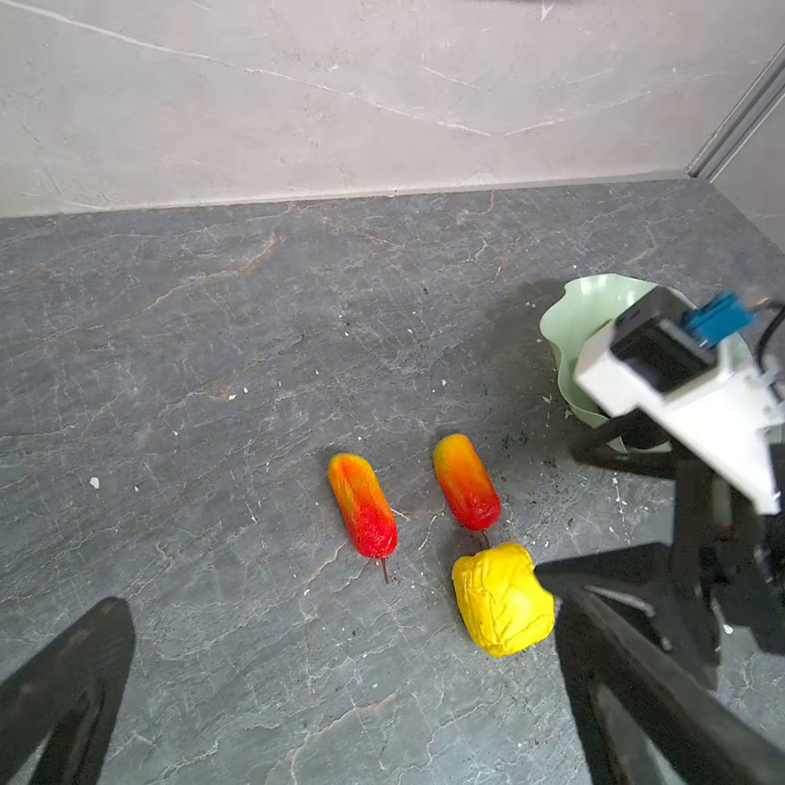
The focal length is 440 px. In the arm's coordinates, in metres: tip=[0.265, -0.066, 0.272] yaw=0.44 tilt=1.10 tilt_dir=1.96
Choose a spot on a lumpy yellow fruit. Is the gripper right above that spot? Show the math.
Lumpy yellow fruit: at (505, 603)
Going straight down, the gripper lands at: (305, 693)
Error right in the picture ≈ 0.137 m
Error up in the picture ≈ 0.046 m
Picture right, in the arm's axes = (cos(yaw), sin(yaw)) = (cos(0.44), sin(0.44)) = (0.905, 0.426)
Picture up, in the arm's axes = (-sin(yaw), cos(yaw)) = (-0.426, 0.905)
Move = error right × picture right + error up × picture up = 0.137 × (0.905, 0.426) + 0.046 × (-0.426, 0.905) = (0.104, 0.100) m
Target = tip + move = (0.265, -0.066) + (0.104, 0.100) = (0.369, 0.034) m
Length of the move = √(0.104² + 0.100²) = 0.144 m
Lined up (within 0.02 m)? 0.144 ≥ 0.02, so no
